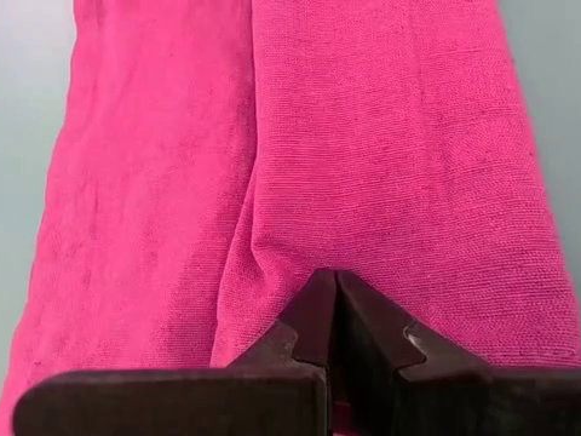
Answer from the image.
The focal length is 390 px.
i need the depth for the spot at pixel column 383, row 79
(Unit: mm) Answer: 154 millimeters
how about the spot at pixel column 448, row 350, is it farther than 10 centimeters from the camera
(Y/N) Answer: N
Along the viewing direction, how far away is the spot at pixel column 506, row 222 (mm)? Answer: 120 millimeters
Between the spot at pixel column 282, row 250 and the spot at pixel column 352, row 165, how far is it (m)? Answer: 0.041 meters
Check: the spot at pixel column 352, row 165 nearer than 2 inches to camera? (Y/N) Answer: N
